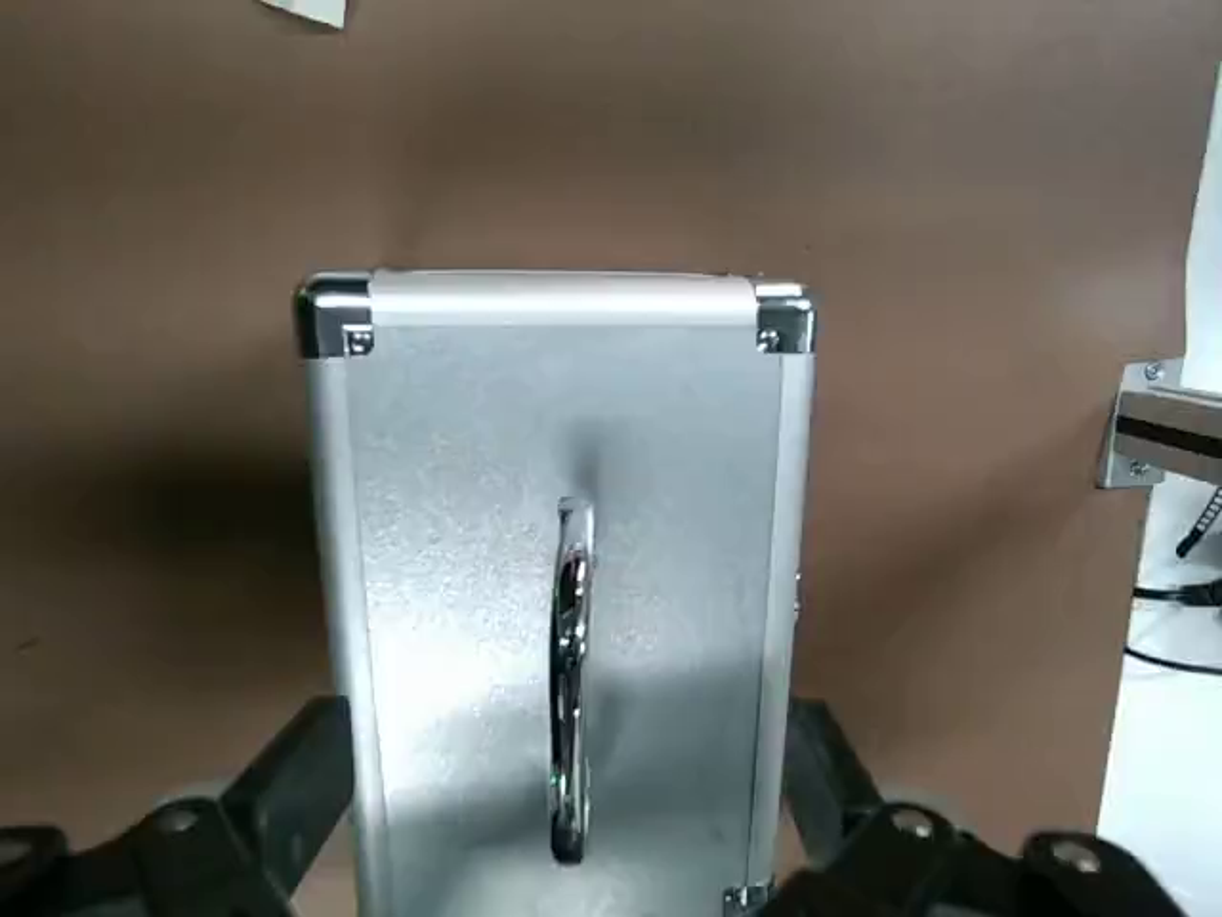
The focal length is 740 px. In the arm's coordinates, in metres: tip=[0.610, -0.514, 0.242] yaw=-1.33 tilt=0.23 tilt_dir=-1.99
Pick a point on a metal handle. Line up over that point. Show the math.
Metal handle: at (575, 554)
Where the gripper would land: (548, 576)
Gap right in the image ≈ 0.009 m
Gap up in the image ≈ 0.006 m
Image right, in the arm's axes = (cos(yaw), sin(yaw)) = (cos(-1.33), sin(-1.33)) = (0.238, -0.971)
Image up, in the arm's axes = (-sin(yaw), cos(yaw)) = (0.971, 0.238)
Move = gap right · image right + gap up · image up = 0.009 · (0.238, -0.971) + 0.006 · (0.971, 0.238) = (0.008, -0.007) m
New position = tip + move = (0.610, -0.514) + (0.008, -0.007) = (0.618, -0.521) m
Length of the move = √(0.008² + (-0.007)²) = 0.011 m
Lined up to begin with (within 0.02 m)? 0.011 < 0.02, so yes
